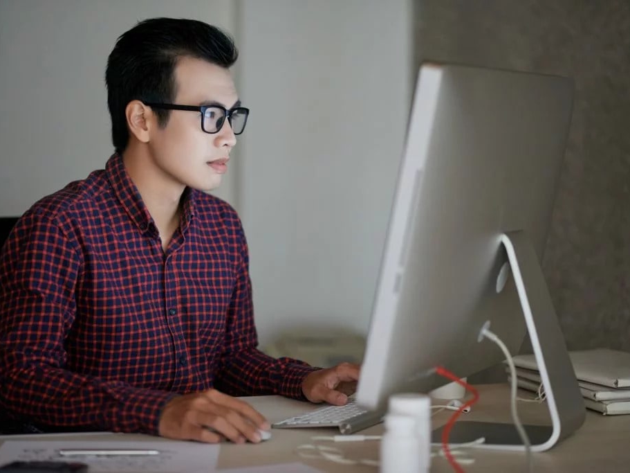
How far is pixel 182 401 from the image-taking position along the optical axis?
131 centimetres

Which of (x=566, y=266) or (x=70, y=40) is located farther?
(x=70, y=40)

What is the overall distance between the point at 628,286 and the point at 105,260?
50.4 inches

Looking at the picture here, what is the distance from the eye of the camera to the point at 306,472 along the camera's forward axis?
3.76 feet

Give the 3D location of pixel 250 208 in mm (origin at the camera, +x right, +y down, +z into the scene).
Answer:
(-221, -95, 3101)

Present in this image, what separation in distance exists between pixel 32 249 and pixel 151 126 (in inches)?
14.8

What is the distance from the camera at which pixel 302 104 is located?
10.2 feet

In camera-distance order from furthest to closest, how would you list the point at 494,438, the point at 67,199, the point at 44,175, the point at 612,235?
the point at 44,175 > the point at 612,235 > the point at 67,199 > the point at 494,438

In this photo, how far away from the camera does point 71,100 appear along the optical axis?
3.01 meters

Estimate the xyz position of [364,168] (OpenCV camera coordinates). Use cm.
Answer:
(17, -24, 314)

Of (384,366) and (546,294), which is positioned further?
(546,294)

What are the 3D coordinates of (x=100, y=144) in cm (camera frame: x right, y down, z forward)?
(-72, -31, 304)

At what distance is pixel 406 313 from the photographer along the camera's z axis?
1.03 metres

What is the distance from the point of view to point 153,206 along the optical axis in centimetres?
179

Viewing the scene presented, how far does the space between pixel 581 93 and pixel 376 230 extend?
1.06 metres

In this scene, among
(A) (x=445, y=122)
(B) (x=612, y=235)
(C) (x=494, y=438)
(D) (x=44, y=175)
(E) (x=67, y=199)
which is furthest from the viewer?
(D) (x=44, y=175)

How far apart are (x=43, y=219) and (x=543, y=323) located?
0.87m

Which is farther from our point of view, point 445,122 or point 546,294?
point 546,294

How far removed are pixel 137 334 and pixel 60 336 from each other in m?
0.20

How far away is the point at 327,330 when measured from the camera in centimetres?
317

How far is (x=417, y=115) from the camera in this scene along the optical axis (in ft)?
3.23

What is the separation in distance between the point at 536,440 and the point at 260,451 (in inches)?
16.0

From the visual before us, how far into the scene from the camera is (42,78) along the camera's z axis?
2978 millimetres
